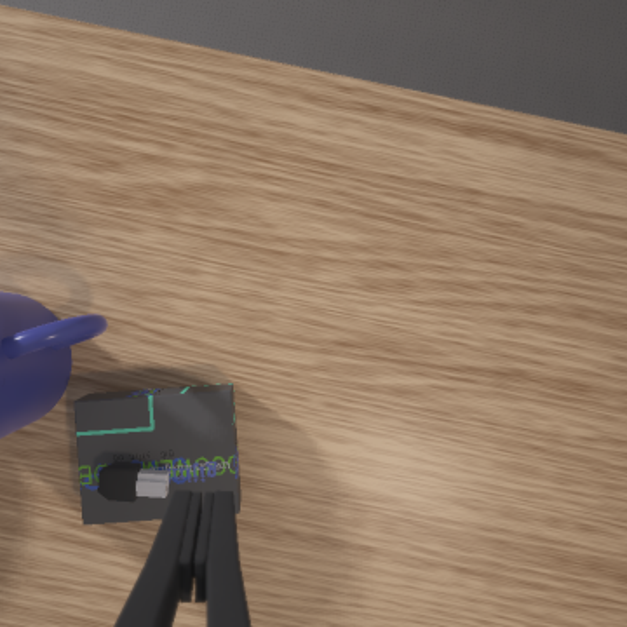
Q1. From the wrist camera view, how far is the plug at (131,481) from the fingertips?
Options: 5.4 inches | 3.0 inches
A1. 5.4 inches

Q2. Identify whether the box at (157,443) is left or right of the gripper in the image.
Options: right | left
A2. left

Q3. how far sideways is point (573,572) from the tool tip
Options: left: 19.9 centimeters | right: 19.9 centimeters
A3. right: 19.9 centimeters

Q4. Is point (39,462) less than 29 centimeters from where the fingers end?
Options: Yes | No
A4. Yes

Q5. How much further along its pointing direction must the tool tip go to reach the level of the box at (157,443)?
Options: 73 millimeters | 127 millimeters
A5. 127 millimeters

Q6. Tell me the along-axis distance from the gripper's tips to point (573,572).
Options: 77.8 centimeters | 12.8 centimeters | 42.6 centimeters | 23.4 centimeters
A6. 12.8 centimeters

